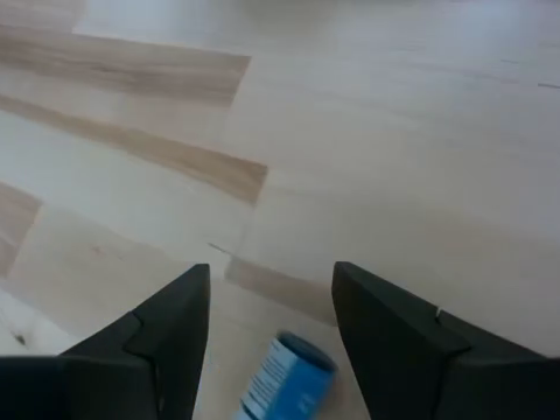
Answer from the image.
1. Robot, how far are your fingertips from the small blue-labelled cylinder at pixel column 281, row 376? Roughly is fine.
Around 1 inch.
